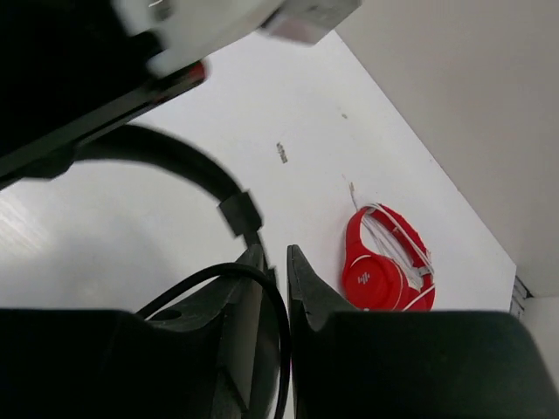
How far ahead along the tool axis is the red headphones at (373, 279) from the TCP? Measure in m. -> 0.12 m
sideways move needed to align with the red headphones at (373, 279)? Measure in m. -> 0.11 m to the right
